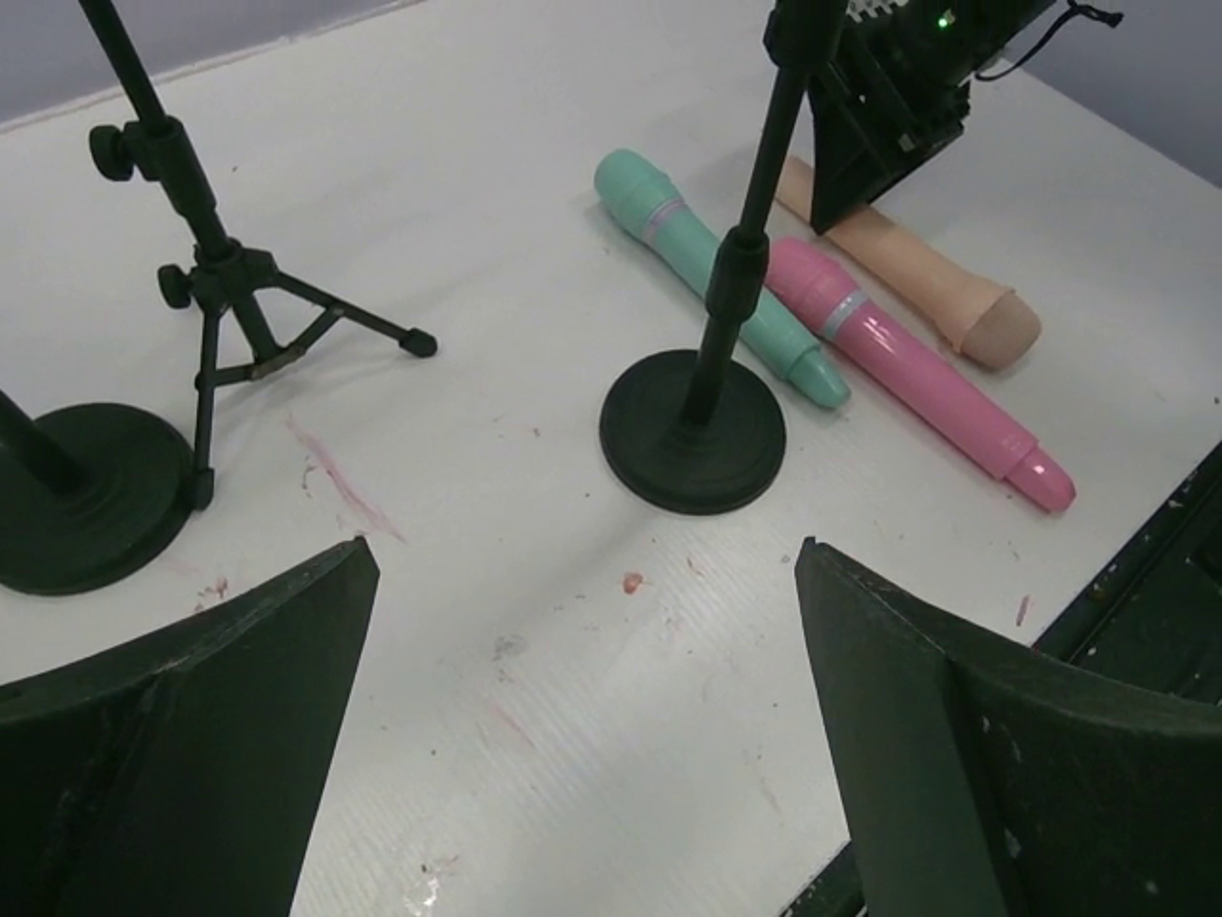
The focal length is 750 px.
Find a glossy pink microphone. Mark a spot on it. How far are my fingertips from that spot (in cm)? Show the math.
Where the fingertips would meet: pixel (583, 561), depth ≈ 14.9 cm
Glossy pink microphone: pixel (808, 281), depth ≈ 46.8 cm
Forward = object depth - fingertip depth = 46.8 - 14.9 = 31.9 cm
Right of the fingertips ≈ 12.7 cm
Down from the fingertips ≈ -13.5 cm
Total distance = √(forward² + right² + down²) = √(31.9² + 12.7² + (-13.5)²) = 36.9 cm
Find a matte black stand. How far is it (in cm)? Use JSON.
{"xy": [149, 144], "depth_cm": 30.2}
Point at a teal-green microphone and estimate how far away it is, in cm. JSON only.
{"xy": [642, 199], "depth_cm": 49.7}
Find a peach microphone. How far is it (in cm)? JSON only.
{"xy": [978, 314], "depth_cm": 45.2}
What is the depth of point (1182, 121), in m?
0.646
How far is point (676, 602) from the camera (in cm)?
39.3
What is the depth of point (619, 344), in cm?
48.0
